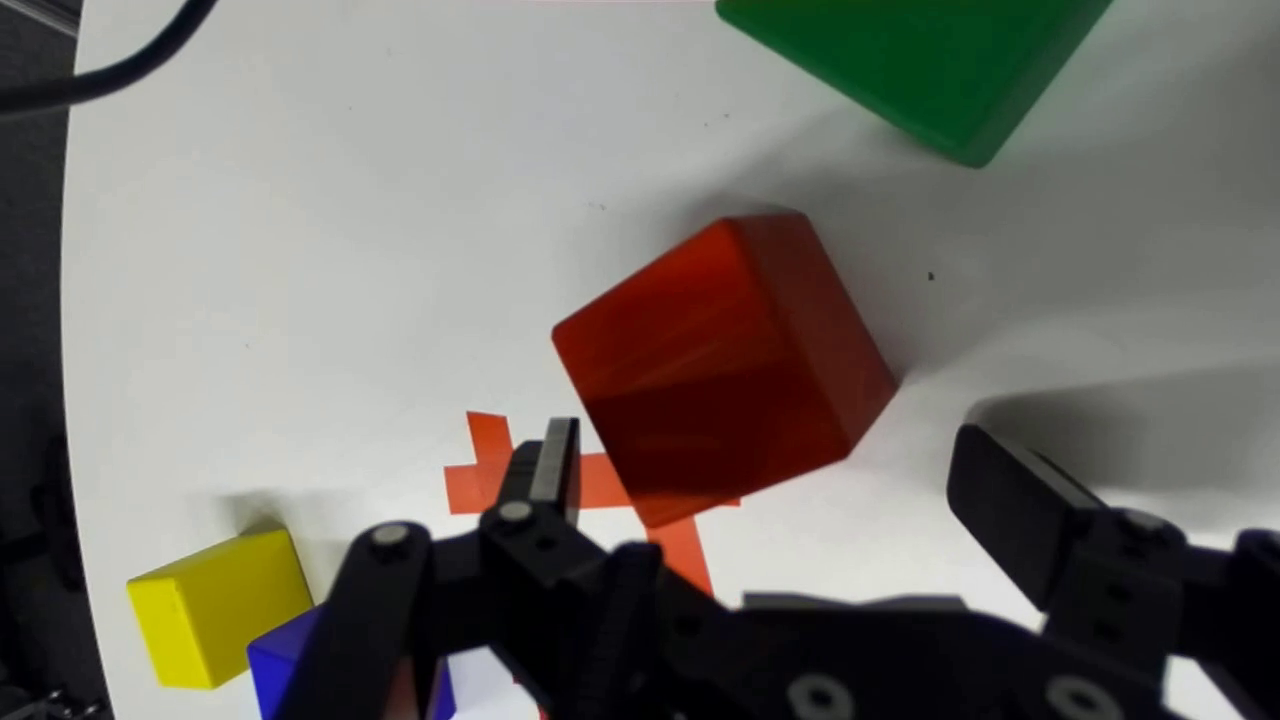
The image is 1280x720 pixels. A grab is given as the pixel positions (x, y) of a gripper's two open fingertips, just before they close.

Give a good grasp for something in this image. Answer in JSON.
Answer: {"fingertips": [[668, 231], [826, 487]]}

